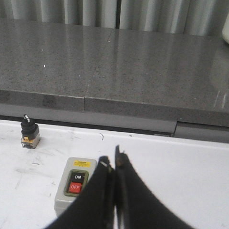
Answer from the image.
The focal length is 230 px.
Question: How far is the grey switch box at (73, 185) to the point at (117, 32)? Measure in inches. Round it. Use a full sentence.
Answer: The grey switch box at (73, 185) and the point at (117, 32) sit about 30 inches from each other.

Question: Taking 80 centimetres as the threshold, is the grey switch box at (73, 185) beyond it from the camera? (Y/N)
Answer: N

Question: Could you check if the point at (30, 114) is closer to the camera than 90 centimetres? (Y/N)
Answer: Y

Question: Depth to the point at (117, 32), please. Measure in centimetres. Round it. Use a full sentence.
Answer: The point at (117, 32) lies at roughly 99 centimetres from the camera.

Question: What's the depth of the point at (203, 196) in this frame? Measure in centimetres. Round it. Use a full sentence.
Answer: In camera coordinates, the point at (203, 196) has a depth of 45 centimetres.

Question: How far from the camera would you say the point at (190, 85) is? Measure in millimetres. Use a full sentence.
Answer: The z-distance from the camera to the point at (190, 85) is 618 millimetres.

